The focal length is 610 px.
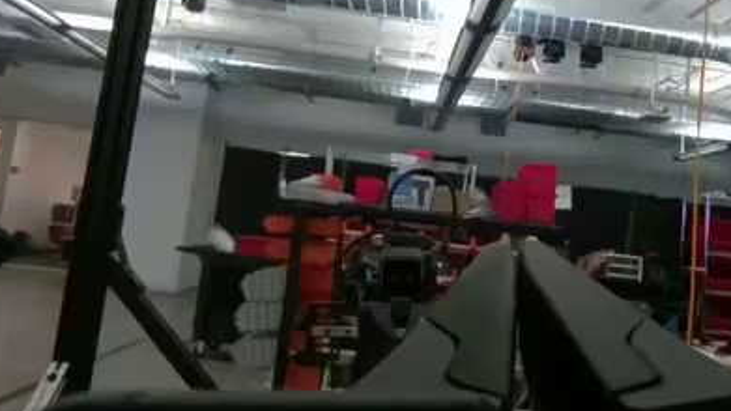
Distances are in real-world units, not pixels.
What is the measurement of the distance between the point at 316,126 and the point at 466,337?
492.8 centimetres

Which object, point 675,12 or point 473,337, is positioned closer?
point 473,337

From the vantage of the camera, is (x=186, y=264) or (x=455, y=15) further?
(x=186, y=264)

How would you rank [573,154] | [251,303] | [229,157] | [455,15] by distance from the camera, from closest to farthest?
1. [251,303]
2. [455,15]
3. [573,154]
4. [229,157]

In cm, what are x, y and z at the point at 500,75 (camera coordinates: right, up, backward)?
(97.8, 94.5, -427.3)

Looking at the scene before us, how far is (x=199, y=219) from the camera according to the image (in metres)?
4.94

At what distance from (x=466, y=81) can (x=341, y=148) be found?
1247mm

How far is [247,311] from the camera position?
115.00 inches

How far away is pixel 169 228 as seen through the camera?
4990mm

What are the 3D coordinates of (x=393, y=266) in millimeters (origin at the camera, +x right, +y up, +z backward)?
(31, -63, -647)

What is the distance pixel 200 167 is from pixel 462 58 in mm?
2360

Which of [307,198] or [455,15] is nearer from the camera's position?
[307,198]

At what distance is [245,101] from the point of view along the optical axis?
5025 millimetres

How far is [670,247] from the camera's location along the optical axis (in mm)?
4276

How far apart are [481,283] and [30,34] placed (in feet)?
17.54

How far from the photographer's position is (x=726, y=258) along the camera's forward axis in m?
4.17

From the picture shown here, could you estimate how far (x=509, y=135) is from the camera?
467.9 centimetres

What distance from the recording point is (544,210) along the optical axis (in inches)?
98.33

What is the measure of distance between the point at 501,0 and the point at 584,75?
2.02 m

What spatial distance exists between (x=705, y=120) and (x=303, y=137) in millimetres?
3193

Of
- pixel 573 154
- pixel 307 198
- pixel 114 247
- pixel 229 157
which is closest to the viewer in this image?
pixel 114 247

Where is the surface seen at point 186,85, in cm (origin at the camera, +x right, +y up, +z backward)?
(-144.6, 99.5, -514.0)

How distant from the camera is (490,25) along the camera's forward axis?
2850 millimetres
